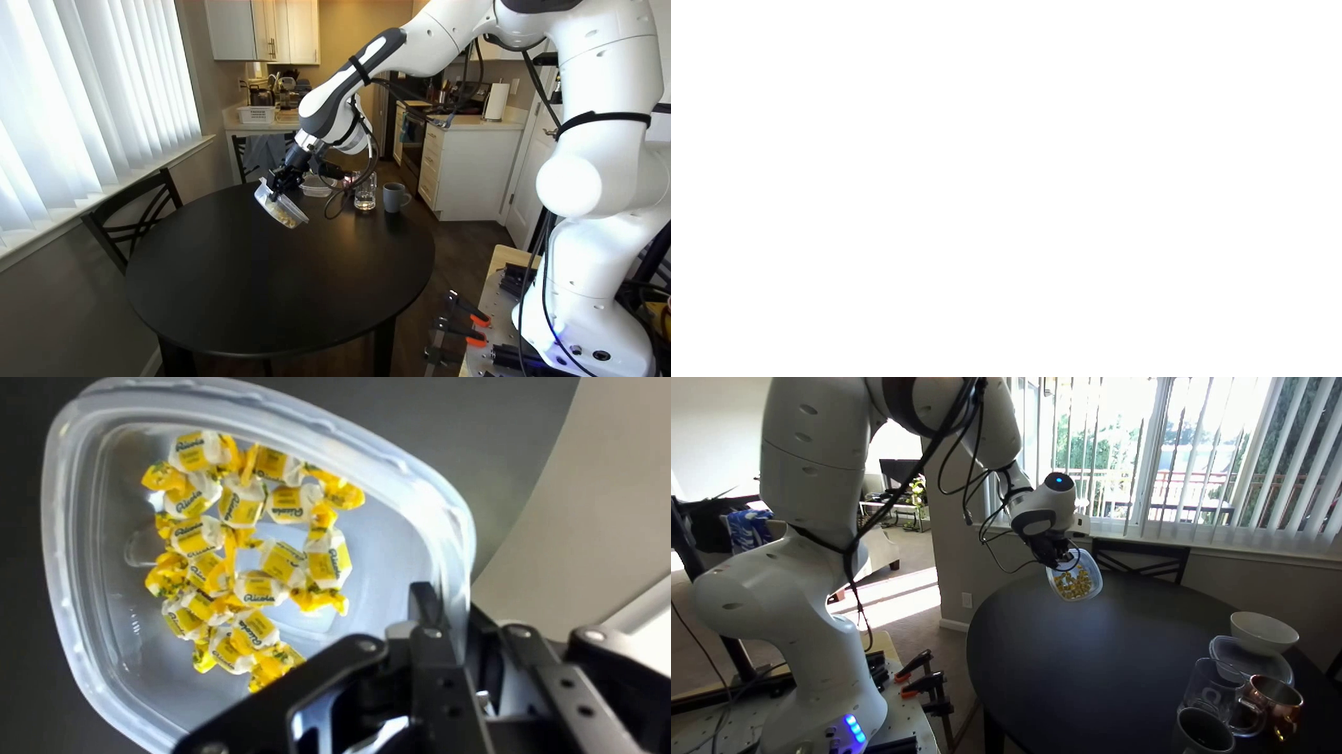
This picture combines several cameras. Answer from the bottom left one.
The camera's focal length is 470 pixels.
Question: How far back from the spot at [449, 742] is the candies near [282, 562] along the optical axis? [centimetres]
Answer: approximately 13.7 centimeters

Question: How far back from the spot at [474, 409] is the spot at [667, 455] along the optical axis? [centimetres]
Answer: approximately 31.7 centimeters

Question: How far back from the spot at [483, 391] is the spot at [663, 397] along the optical axis? [centimetres]
Answer: approximately 26.0 centimeters

Question: How far back from the spot at [208, 731] is the spot at [481, 383] along the optical axis? [centimetres]
Answer: approximately 24.7 centimeters

